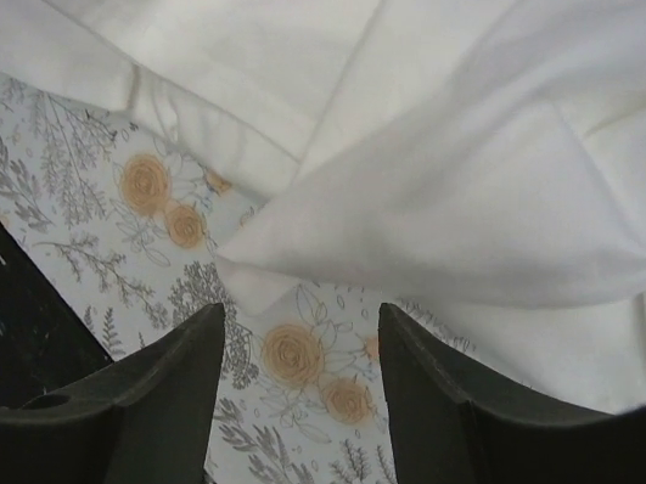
distance camera the surface at (578, 241) Answer: About 15.8 cm from the camera.
Tell me how far it is between the surface at (152, 290) and the surface at (578, 241). Answer: It's about 25.5 cm.
So how far away from us is the surface at (428, 52) in this picture? Answer: Around 20.7 cm.
Depth reading at the surface at (590, 175)? Answer: 16.7 cm or so.
